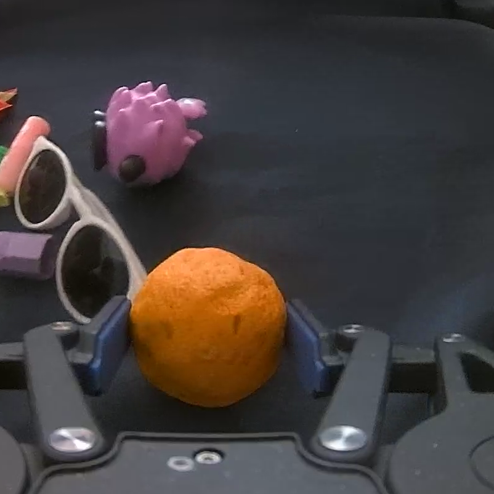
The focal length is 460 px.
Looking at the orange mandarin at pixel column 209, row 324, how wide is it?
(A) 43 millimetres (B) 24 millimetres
A
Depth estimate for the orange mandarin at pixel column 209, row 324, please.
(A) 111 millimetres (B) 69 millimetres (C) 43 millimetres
A
